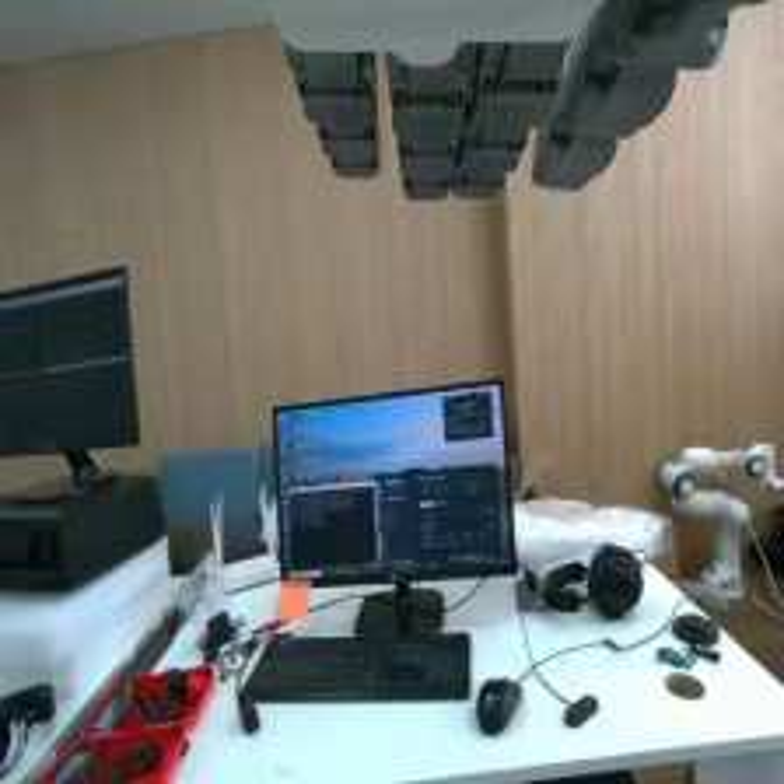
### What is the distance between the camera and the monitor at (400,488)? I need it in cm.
106.8

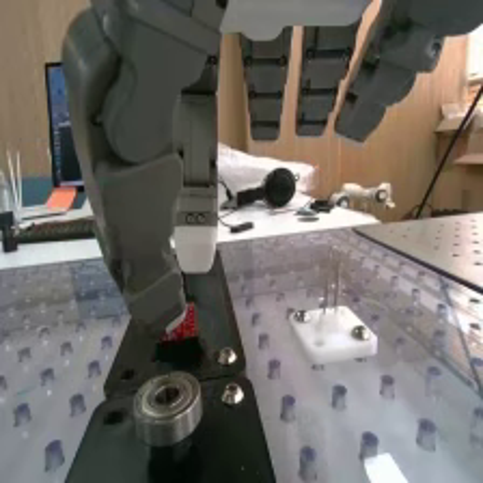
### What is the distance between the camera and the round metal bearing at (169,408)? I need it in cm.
9.7

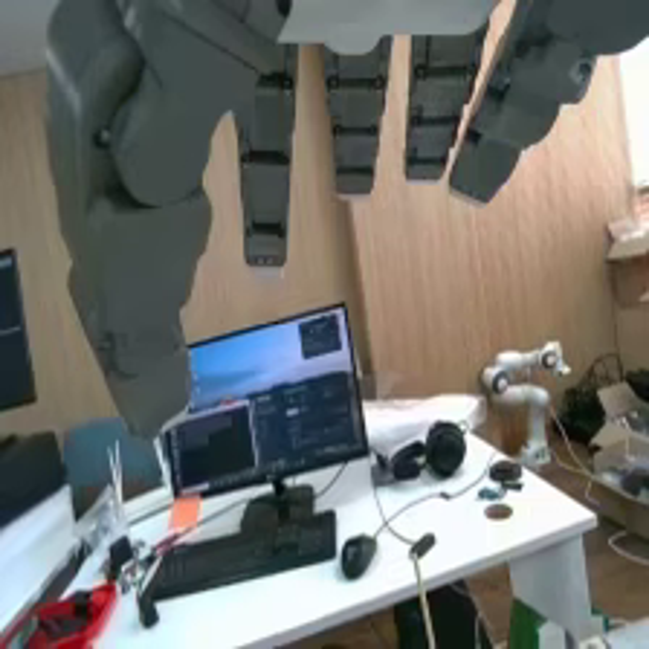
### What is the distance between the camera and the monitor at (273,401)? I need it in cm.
107.0

